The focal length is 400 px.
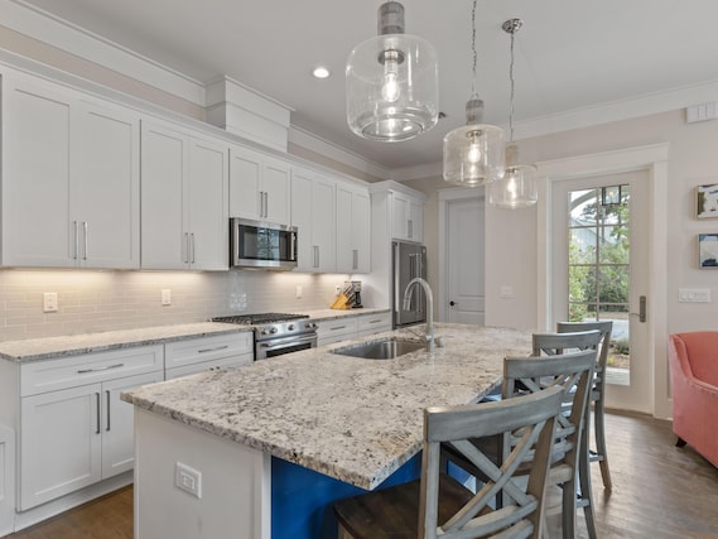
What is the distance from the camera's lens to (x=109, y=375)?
2.36m

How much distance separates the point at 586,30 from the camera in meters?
2.77

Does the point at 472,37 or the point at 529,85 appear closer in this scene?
the point at 472,37

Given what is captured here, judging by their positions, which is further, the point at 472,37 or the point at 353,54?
the point at 472,37

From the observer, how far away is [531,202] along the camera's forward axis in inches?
119

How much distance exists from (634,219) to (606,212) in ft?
0.79

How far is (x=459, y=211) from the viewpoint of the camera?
18.7 ft

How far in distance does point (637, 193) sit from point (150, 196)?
4.30 metres

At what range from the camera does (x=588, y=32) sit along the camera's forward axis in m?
2.79

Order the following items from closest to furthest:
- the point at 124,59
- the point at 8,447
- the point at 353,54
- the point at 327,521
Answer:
the point at 327,521 < the point at 353,54 < the point at 8,447 < the point at 124,59

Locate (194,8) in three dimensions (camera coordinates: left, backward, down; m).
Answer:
(1.02, -2.50, -1.62)

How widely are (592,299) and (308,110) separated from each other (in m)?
3.43

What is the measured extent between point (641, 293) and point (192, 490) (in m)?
4.19

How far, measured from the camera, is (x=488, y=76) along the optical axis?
3417 mm

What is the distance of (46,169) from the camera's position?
2.34 meters

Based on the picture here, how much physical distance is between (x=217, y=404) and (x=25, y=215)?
1878 millimetres

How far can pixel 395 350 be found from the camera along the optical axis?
2567 millimetres

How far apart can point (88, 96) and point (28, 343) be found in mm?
1549

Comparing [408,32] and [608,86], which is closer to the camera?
[408,32]

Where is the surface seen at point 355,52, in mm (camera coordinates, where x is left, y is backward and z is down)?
(16, -1670, -895)

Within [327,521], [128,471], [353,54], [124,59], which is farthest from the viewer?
[124,59]

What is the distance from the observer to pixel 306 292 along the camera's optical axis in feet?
15.4

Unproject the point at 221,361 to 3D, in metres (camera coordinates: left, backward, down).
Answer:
(1.03, -3.01, 0.69)
